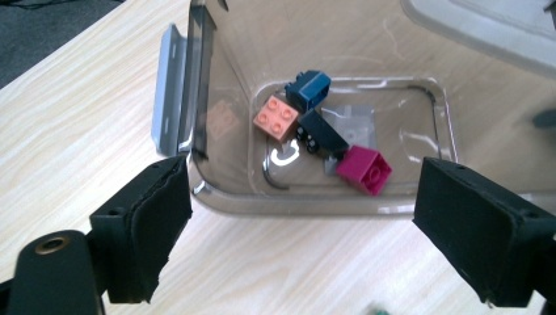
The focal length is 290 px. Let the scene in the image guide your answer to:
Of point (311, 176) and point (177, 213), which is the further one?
point (311, 176)

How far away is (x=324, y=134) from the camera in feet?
0.86

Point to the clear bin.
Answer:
[196,99]

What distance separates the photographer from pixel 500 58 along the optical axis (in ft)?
0.96

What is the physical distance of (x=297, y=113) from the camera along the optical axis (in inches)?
10.46

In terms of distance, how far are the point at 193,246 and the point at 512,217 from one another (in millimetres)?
254

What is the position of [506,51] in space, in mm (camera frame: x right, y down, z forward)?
(234, -108, 289)

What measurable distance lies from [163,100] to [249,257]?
0.527 feet

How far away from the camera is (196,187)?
15.0 centimetres

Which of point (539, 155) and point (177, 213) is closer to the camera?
point (177, 213)

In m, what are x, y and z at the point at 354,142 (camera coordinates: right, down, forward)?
(0.075, -0.015, 0.279)

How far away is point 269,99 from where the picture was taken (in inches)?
10.69

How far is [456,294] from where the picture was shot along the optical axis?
0.24 m

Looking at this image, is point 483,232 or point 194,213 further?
point 194,213

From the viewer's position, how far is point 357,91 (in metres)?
0.29

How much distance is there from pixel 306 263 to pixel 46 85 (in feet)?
1.15

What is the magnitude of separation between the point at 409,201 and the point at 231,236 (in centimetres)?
17.6

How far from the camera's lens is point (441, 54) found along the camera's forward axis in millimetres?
300
